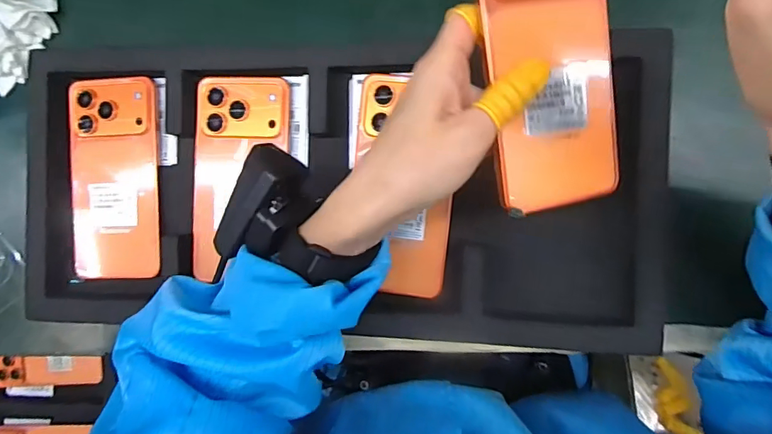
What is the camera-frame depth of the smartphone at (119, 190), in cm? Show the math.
Opposite edges: (112, 77), (115, 278)
True size parallel to the image plane ~ 16.8 cm
Size in the image = sqrt((115 - 112)**2 + (278 - 77)**2) = 201 px
Focal length ~ 460 px
Distance = focal length * true size / size in the image = 460 * 16.8 / 201 = 38.4 cm
